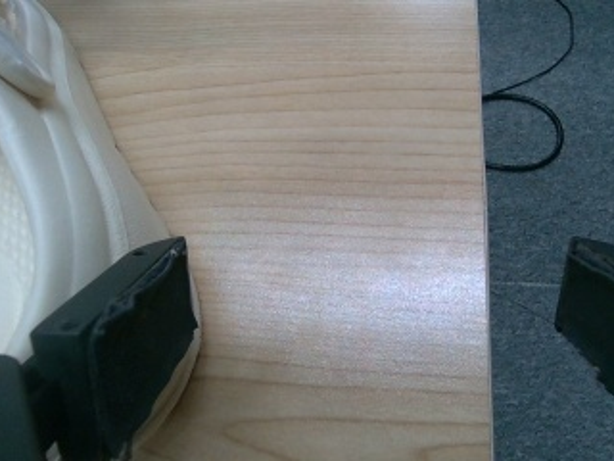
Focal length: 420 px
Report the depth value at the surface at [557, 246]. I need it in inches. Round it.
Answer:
~30 in
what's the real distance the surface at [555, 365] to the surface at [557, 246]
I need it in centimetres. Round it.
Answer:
~23 cm
